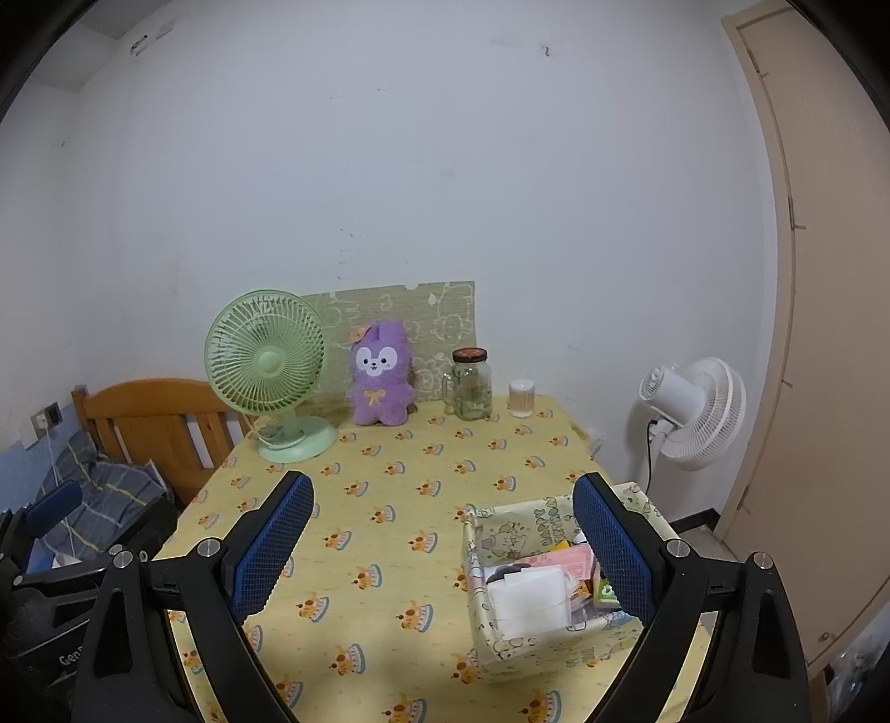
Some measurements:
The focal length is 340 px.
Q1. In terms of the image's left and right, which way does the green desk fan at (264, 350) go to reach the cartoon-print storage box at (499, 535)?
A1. Right.

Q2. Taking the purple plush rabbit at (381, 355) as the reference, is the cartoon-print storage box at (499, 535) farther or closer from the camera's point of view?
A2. Closer.

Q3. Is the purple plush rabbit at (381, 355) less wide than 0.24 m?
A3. Yes.

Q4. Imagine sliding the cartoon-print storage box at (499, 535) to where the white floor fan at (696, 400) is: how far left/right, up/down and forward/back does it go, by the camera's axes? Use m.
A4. Right 0.534 m, then up 0.116 m, then forward 0.313 m.

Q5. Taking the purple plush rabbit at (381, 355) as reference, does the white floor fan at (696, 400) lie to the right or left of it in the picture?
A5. Right.

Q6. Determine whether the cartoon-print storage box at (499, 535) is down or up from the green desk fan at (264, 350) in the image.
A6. Down.

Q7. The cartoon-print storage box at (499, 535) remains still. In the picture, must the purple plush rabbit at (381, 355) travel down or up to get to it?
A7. Down.

